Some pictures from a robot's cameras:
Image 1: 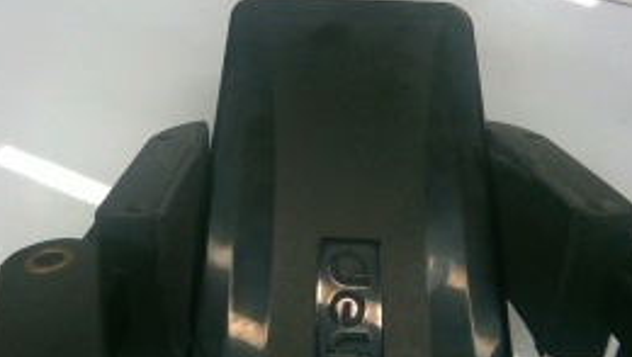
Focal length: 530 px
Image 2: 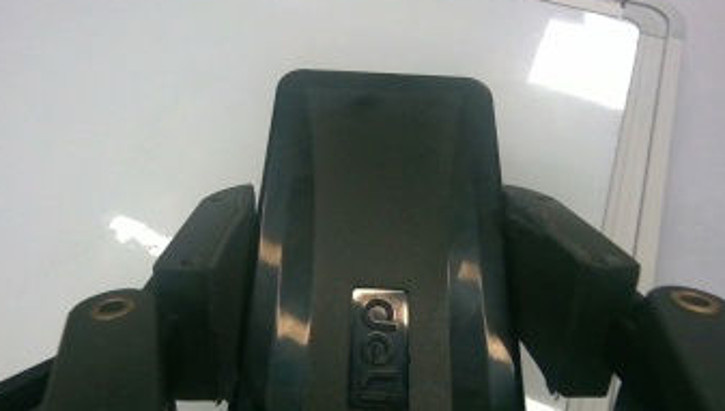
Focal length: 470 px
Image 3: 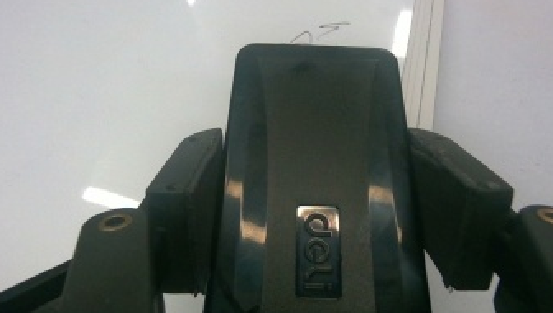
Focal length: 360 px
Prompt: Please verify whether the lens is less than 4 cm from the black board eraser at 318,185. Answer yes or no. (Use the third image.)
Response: No

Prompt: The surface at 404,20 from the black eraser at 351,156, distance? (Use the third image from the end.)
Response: Around 3.3 cm

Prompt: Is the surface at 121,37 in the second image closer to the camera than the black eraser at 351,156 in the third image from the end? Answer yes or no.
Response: No

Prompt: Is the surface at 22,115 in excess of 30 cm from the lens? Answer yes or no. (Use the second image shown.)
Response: No

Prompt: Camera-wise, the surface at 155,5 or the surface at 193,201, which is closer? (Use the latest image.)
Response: The surface at 193,201

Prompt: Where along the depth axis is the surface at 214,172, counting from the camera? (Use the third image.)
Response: Around 8.7 cm

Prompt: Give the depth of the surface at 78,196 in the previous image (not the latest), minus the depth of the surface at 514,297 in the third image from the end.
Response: 7.7 cm

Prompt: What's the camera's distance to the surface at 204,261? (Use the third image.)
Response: Around 7.8 cm

